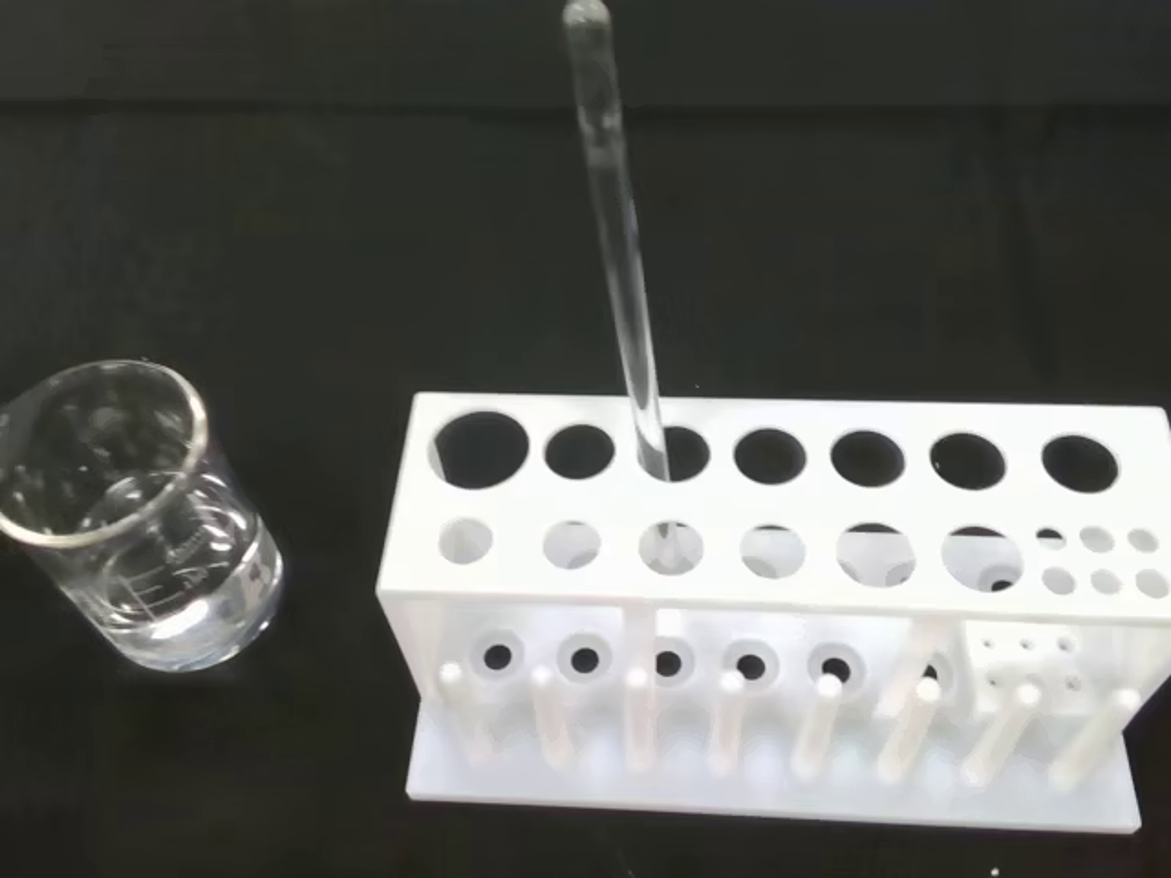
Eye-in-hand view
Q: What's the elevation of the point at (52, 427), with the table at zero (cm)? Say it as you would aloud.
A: eight centimetres
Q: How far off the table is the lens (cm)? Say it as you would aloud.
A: thirty-six centimetres
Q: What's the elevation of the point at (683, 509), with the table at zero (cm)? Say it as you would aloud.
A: nine centimetres
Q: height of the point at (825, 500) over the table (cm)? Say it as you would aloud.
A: nine centimetres
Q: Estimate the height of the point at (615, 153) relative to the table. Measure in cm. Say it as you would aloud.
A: twenty-one centimetres
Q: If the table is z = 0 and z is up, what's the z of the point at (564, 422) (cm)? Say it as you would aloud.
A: nine centimetres
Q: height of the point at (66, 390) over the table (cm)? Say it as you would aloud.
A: nine centimetres
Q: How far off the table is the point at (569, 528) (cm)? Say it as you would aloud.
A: eight centimetres
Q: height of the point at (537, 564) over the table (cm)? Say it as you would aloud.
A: nine centimetres
